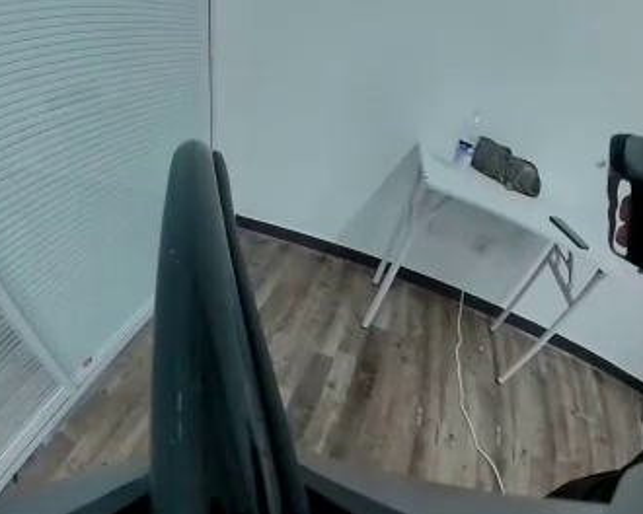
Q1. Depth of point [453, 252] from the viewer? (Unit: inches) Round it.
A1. 66 inches.

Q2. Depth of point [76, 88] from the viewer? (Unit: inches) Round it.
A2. 22 inches.

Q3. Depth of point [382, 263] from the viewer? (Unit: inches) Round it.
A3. 68 inches.

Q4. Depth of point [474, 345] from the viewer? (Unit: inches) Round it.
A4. 62 inches.

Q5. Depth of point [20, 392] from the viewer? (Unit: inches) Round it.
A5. 21 inches.

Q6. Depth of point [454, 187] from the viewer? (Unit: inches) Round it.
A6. 39 inches.

